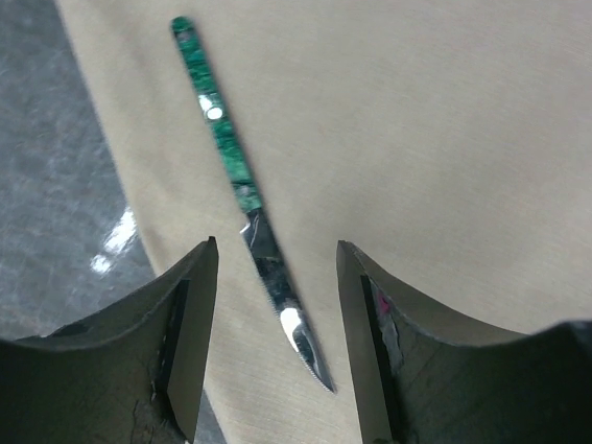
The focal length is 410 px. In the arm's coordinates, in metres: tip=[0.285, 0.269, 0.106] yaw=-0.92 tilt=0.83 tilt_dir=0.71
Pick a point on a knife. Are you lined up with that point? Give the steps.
Knife: at (257, 232)
Going straight down, the gripper lands at: (288, 224)
Offset right in the image ≈ -0.018 m
Offset up in the image ≈ -0.004 m
Image right, in the arm's axes = (cos(yaw), sin(yaw)) = (cos(-0.92), sin(-0.92)) = (0.606, -0.796)
Image up, in the arm's axes = (-sin(yaw), cos(yaw)) = (0.796, 0.606)
Move = offset right × image right + offset up × image up = -0.018 × (0.606, -0.796) + (-0.004) × (0.796, 0.606) = (-0.014, 0.012) m
Goal = tip + move = (0.285, 0.269) + (-0.014, 0.012) = (0.271, 0.281) m
Length of the move = √((-0.014)² + 0.012²) = 0.018 m
Lined up (within 0.02 m)? 0.018 < 0.02, so yes
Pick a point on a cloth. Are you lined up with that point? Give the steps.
Cloth: at (422, 91)
Going straight down, the gripper lands at: (288, 224)
Offset right in the image ≈ 0.076 m
Offset up in the image ≈ 0.075 m
Image right, in the arm's axes = (cos(yaw), sin(yaw)) = (cos(-0.92), sin(-0.92)) = (0.606, -0.796)
Image up, in the arm's axes = (-sin(yaw), cos(yaw)) = (0.796, 0.606)
Move = offset right × image right + offset up × image up = 0.076 × (0.606, -0.796) + 0.075 × (0.796, 0.606) = (0.106, -0.015) m
Goal = tip + move = (0.285, 0.269) + (0.106, -0.015) = (0.391, 0.254) m
Length of the move = √(0.106² + (-0.015)²) = 0.107 m
Lined up (within 0.02 m)? 0.107 ≥ 0.02, so no
